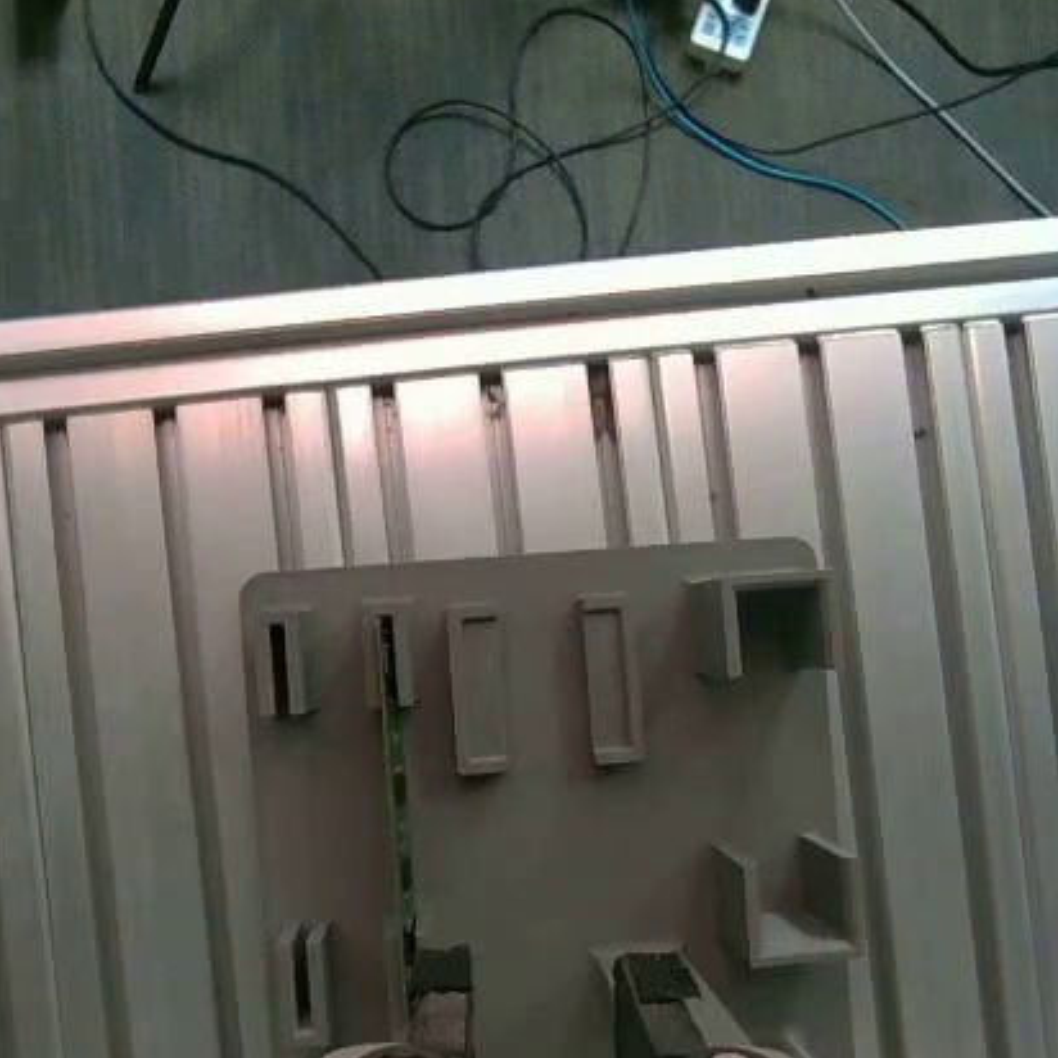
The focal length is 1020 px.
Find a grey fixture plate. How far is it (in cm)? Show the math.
Pixel: (620, 763)
Edge pixels: (264, 880), (838, 836)
Span in the image = sqrt((838 - 264)^2 + (880 - 836)^2) = 576 px
Real span: about 20.5 cm
Distance = focal length * real span / span in the image = 1020 * 20.5 / 576 = 36.3 cm
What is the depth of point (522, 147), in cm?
121.7
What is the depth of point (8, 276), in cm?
119.6
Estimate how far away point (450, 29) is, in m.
1.217
